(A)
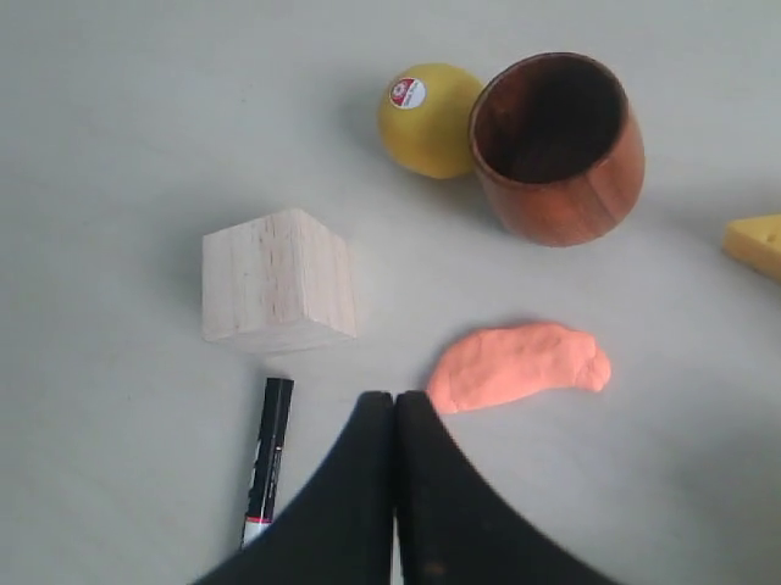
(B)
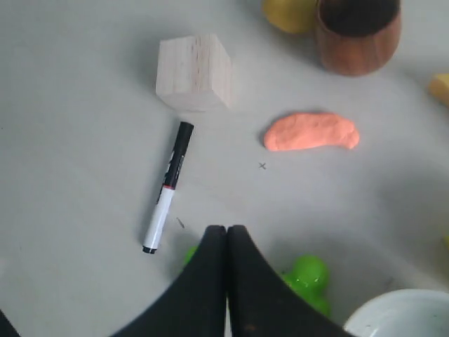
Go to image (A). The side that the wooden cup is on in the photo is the right.
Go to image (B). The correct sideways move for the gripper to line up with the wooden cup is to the right.
